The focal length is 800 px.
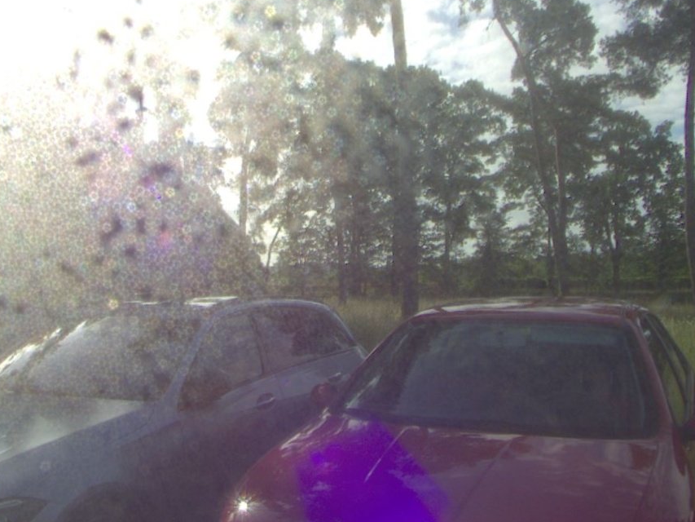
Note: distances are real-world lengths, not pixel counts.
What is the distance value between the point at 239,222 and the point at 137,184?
127 feet

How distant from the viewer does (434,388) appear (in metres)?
4.79

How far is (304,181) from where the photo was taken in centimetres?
5931

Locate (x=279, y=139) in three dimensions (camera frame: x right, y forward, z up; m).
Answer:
(-1.18, 13.65, 1.99)

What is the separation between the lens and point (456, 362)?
481cm

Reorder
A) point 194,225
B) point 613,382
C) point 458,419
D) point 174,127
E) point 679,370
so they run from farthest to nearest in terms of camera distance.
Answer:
point 194,225, point 174,127, point 613,382, point 458,419, point 679,370

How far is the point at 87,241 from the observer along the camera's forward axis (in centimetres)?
1084

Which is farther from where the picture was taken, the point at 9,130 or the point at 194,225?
the point at 9,130

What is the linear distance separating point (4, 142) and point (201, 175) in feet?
51.3

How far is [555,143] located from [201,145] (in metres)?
39.0

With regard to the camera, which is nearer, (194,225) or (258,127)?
(258,127)

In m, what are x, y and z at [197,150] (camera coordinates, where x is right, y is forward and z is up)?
(-2.74, 14.36, 1.93)

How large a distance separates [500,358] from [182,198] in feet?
35.1

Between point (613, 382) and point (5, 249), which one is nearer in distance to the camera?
point (613, 382)

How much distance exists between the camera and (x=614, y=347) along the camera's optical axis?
12.7ft

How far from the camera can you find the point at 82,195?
1058cm

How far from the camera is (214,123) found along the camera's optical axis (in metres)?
12.9

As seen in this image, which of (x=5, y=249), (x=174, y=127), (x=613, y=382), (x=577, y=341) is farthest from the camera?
(x=5, y=249)

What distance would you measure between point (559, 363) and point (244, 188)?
48143mm

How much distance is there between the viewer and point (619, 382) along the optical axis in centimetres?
522

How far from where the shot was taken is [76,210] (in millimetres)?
10442

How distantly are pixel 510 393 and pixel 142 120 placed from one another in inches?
300

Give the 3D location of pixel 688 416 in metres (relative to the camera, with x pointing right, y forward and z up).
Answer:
(1.52, 3.89, -0.68)
